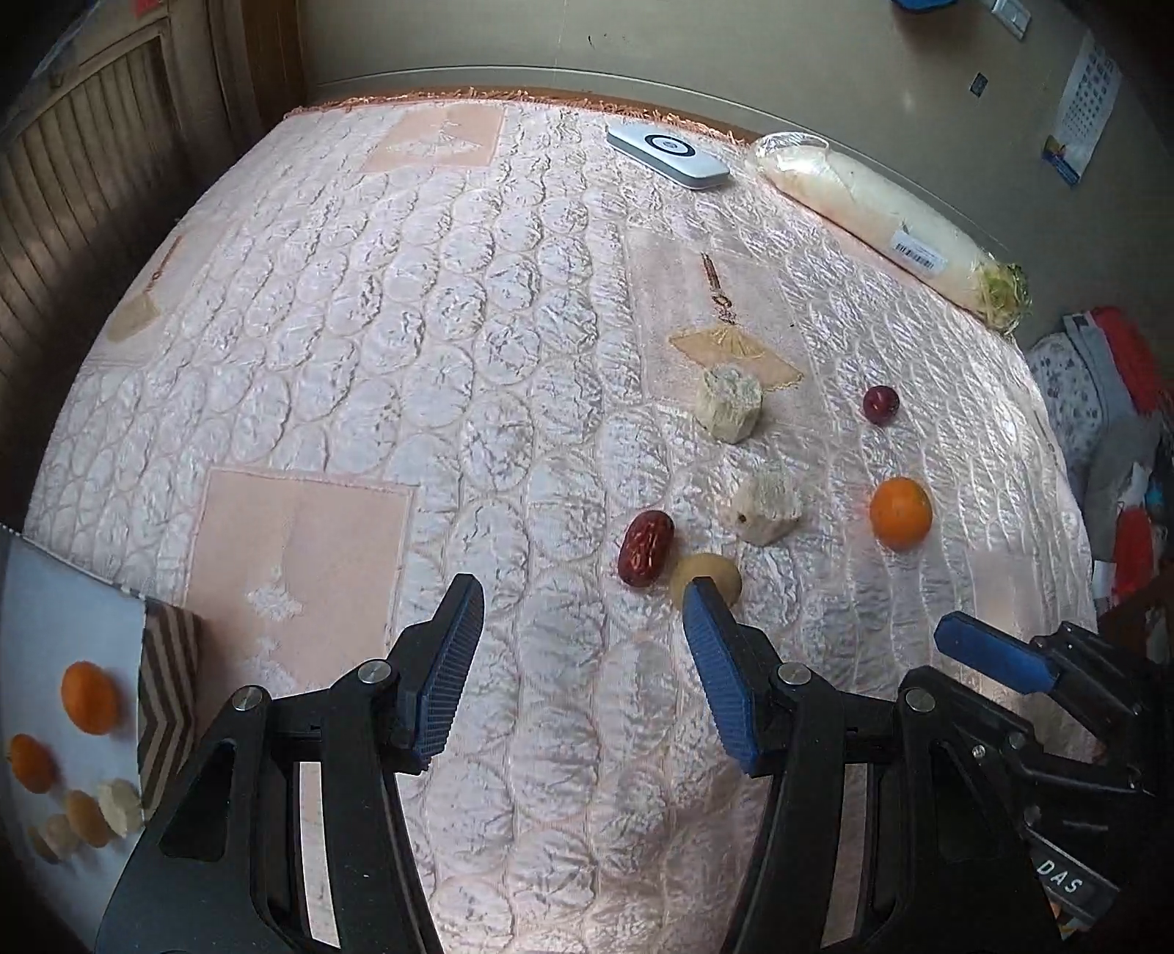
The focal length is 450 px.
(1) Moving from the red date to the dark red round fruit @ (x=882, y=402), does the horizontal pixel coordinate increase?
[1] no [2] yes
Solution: 2
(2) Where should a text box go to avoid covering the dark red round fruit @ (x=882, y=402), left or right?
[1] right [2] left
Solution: 2
